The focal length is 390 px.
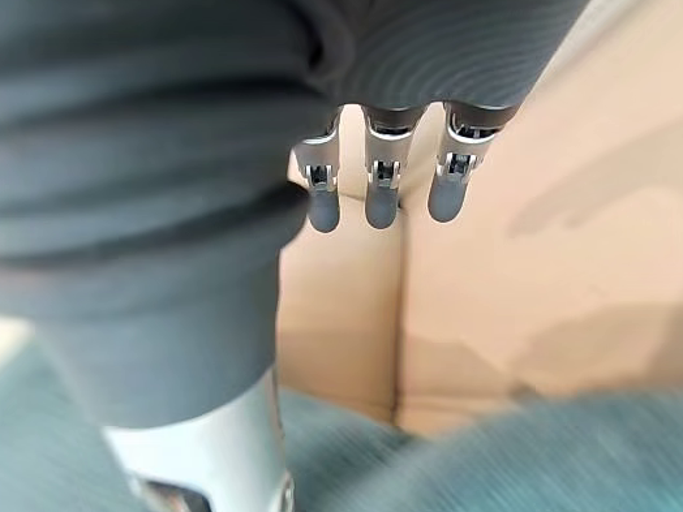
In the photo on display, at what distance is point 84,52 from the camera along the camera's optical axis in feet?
0.13

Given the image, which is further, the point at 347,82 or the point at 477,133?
the point at 477,133

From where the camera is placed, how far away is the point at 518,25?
0.199ft

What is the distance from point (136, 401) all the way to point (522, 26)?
0.08m

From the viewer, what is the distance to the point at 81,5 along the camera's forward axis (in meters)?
0.04

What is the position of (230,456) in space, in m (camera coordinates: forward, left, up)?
(0.069, 0.019, -0.035)

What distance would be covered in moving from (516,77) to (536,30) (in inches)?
0.46

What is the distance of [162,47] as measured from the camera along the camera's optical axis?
0.04 meters

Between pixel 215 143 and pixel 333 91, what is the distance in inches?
0.99

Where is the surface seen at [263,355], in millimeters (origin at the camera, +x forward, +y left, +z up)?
(68, 13, -17)

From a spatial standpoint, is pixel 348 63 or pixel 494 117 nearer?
pixel 348 63

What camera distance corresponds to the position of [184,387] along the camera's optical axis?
2.42 inches

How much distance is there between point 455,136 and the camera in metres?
0.12

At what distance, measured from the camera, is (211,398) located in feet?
0.21

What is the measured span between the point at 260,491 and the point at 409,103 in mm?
80

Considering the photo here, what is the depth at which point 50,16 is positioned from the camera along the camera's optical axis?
3.8 centimetres

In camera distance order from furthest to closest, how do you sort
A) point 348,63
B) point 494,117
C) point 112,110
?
point 494,117 → point 348,63 → point 112,110

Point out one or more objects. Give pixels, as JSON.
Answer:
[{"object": "cushion", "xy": [579, 473]}]
